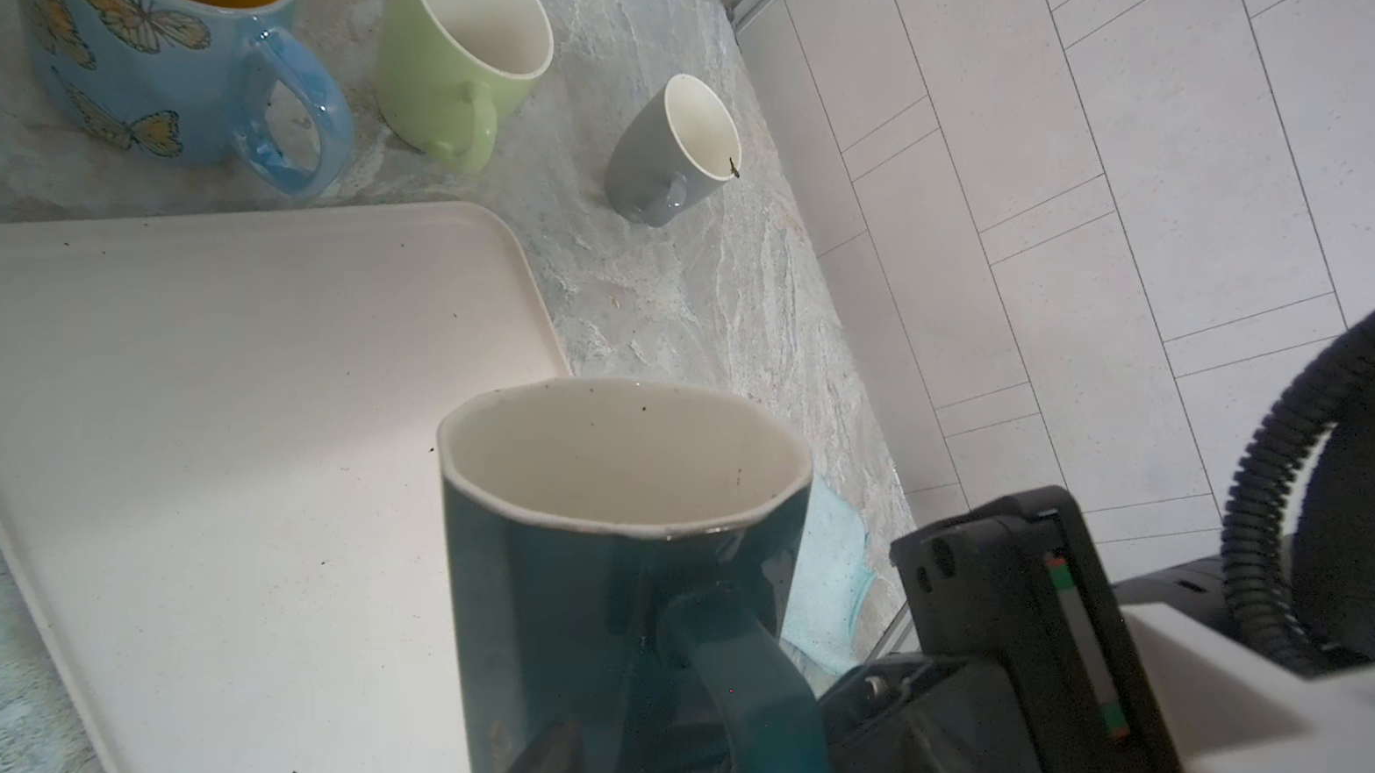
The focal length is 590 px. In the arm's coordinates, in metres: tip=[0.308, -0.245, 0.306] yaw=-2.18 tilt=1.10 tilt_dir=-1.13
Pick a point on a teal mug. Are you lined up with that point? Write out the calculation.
Teal mug: pixel (656, 611)
Going straight down, the gripper lands at: (731, 751)
Error right in the picture ≈ -0.006 m
Error up in the picture ≈ 0.020 m
Picture right, in the arm's axes = (cos(yaw), sin(yaw)) = (cos(-2.18), sin(-2.18)) = (-0.572, -0.820)
Picture up, in the arm's axes = (-sin(yaw), cos(yaw)) = (0.820, -0.572)
Move = error right × picture right + error up × picture up = -0.006 × (-0.572, -0.820) + 0.020 × (0.820, -0.572) = (0.020, -0.007) m
New position = tip + move = (0.308, -0.245) + (0.020, -0.007) = (0.328, -0.252) m
Length of the move = √(0.020² + (-0.007)²) = 0.021 m
Lined up (within 0.02 m)? 0.021 ≥ 0.02, so no
